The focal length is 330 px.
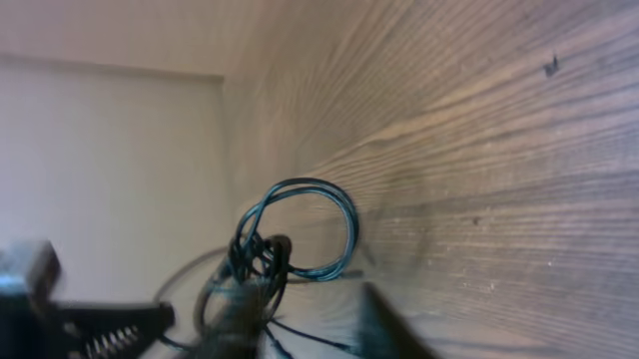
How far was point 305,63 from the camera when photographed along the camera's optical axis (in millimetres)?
444

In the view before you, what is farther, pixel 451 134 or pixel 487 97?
pixel 451 134

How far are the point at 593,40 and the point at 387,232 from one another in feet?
0.666

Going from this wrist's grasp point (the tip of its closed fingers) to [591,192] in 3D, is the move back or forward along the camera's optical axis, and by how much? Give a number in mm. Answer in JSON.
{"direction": "forward", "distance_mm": 64}

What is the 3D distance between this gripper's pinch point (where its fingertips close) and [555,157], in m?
0.156

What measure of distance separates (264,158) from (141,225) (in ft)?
1.407

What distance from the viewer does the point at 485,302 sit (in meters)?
0.217

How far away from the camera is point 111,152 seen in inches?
32.88

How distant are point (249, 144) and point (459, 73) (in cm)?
57.8

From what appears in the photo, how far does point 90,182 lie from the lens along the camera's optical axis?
2.639 feet

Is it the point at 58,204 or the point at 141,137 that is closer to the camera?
the point at 58,204

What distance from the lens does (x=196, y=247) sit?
88.0 centimetres

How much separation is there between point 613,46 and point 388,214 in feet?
0.637

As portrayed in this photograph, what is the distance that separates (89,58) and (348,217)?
786 mm

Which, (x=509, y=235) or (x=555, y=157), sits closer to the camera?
(x=555, y=157)

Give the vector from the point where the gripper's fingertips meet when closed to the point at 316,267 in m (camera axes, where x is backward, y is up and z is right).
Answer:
(-0.362, -0.092, -0.001)

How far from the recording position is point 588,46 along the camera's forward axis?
155 millimetres

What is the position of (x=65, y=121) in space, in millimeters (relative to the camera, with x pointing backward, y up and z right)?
(-806, 142, -631)

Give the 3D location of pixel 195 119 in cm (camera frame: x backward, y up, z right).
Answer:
(-94.2, 17.1, -35.4)

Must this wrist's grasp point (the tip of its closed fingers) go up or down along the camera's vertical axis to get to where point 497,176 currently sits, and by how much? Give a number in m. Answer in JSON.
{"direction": "up", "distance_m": 0.036}

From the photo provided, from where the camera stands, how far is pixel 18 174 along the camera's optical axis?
75.0 centimetres

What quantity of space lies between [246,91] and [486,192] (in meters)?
0.619

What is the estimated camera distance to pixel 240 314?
7.2 centimetres

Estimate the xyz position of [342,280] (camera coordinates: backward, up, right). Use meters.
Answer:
(-0.391, -0.124, 0.032)

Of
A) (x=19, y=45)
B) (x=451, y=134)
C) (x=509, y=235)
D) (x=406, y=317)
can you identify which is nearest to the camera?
(x=509, y=235)

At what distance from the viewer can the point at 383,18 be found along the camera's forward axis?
0.945 feet

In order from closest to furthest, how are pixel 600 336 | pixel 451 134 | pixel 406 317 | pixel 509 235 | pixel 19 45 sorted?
pixel 600 336 < pixel 509 235 < pixel 451 134 < pixel 406 317 < pixel 19 45
